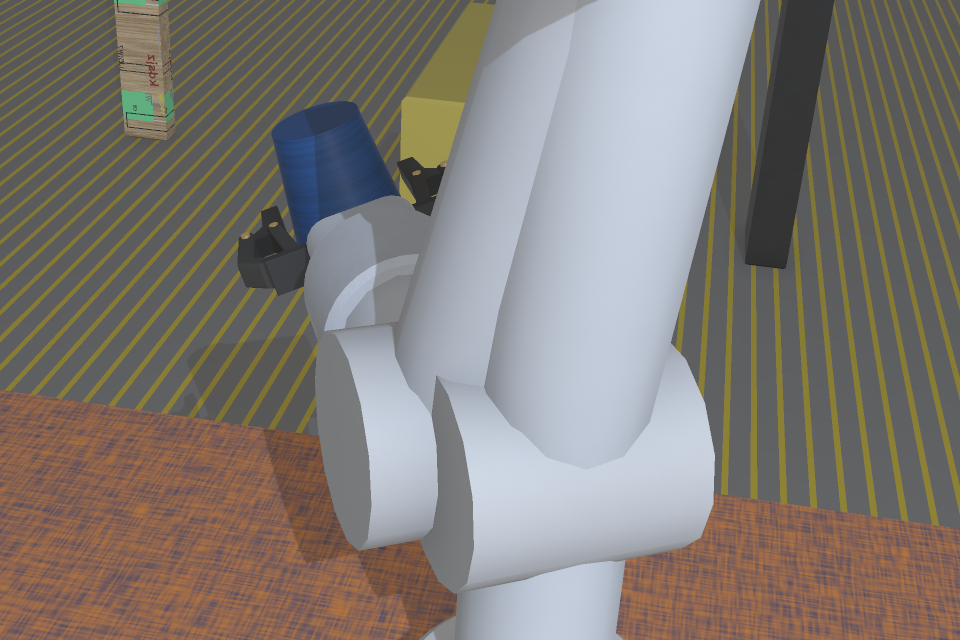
If I'm looking through this camera, how far away is the surface at 565,62 in feet? A rough figure will do. Tell me briefly. -> 1 ft, roughly.
Is the surface at 56,61 located more distant from the camera compared to the surface at 256,221? -> yep
At what distance from the camera does the surface at 290,303 appear in feet? A rough figure will do. Tell me briefly. -> Somewhere near 7 ft.
closer to camera: the surface at 402,431 or the surface at 955,282? Tell me briefly. -> The surface at 402,431, by the look of it.
